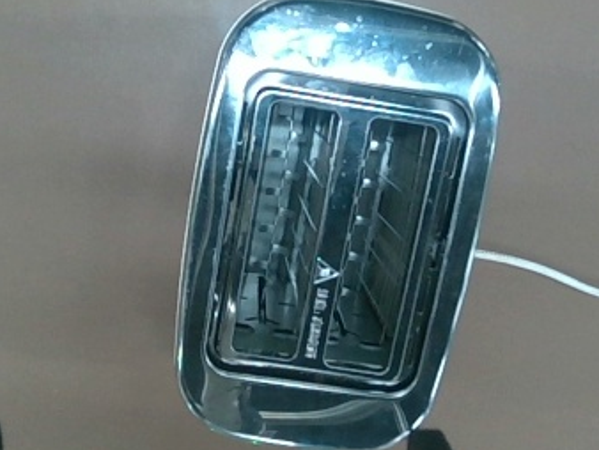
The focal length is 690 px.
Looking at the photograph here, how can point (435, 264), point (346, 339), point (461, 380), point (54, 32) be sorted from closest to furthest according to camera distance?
point (435, 264) < point (346, 339) < point (54, 32) < point (461, 380)

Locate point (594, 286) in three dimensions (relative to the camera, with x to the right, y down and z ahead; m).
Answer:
(0.242, 0.050, 0.581)

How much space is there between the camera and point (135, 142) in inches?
20.79

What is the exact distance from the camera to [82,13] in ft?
1.65

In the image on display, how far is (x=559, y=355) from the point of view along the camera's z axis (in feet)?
1.95

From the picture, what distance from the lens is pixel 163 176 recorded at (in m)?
0.54

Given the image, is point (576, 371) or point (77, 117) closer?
point (77, 117)

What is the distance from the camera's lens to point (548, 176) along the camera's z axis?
0.56m

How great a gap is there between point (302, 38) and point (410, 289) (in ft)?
0.49

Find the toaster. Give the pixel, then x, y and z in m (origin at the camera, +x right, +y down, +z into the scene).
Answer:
(335, 243), at (0.019, 0.010, 0.371)

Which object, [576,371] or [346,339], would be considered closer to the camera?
[346,339]

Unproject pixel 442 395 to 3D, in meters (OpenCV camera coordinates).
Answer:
(0.119, 0.144, 0.594)

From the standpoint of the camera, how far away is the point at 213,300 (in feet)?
1.22

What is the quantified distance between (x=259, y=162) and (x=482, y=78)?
122 mm

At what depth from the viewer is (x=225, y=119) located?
352 millimetres

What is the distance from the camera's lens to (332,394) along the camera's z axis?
15.33 inches

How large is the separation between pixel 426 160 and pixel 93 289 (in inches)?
12.18

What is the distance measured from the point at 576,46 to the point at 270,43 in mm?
303
